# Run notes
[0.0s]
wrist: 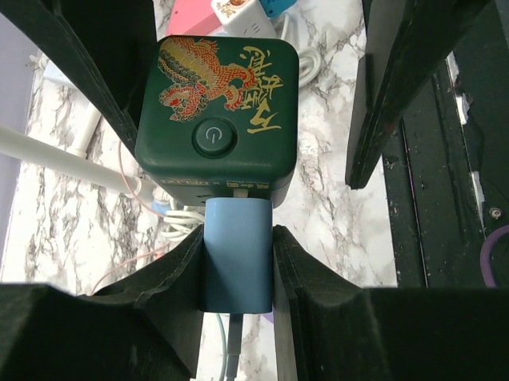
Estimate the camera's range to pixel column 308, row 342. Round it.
0.06 meters
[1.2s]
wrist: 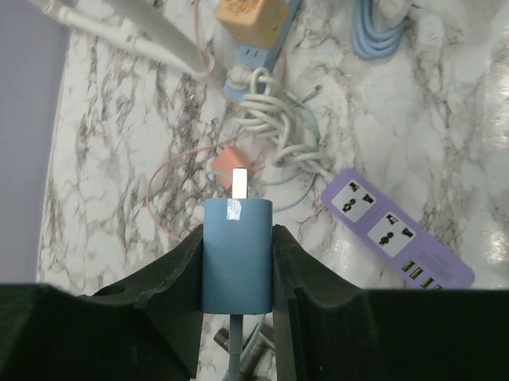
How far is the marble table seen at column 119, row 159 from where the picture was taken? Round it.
0.52 meters
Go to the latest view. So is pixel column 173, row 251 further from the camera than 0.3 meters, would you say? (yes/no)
no
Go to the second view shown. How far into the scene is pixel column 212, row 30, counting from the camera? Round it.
0.46 meters
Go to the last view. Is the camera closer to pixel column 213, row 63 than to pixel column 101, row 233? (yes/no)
yes
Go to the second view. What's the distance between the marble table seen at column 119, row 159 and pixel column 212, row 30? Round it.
0.25 meters
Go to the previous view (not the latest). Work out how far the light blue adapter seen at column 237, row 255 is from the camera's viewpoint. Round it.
0.11 meters
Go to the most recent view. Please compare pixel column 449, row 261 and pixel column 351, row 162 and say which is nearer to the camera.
pixel column 449, row 261
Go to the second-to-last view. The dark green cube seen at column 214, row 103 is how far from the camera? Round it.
0.11 meters
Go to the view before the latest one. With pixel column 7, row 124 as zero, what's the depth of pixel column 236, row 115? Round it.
-0.55 meters
